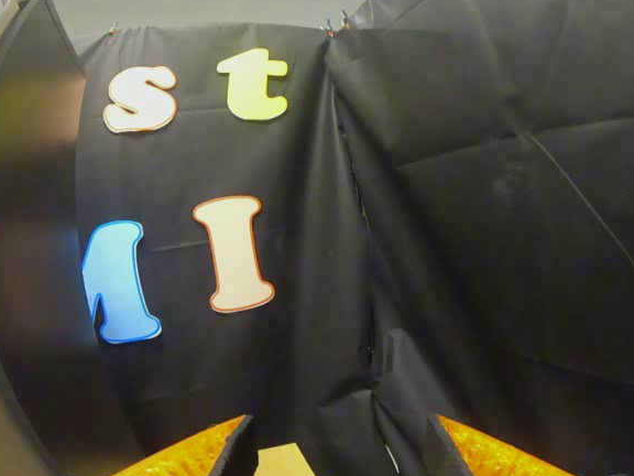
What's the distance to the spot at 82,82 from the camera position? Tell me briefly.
46.0 cm from the camera.

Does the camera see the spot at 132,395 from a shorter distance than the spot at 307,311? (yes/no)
yes

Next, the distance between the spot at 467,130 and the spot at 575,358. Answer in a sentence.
That's roughly 40.9 cm.

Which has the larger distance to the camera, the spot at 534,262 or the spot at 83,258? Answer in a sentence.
The spot at 83,258 is further away.

